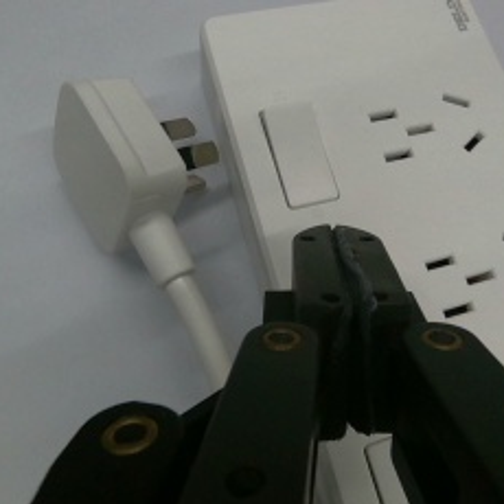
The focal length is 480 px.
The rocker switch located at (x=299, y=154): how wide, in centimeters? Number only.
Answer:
1.3
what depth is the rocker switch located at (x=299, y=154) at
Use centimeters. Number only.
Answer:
12.4
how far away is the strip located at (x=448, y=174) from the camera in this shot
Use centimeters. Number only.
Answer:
12.8
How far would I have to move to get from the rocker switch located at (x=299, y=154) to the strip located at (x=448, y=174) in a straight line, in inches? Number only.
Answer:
1.6
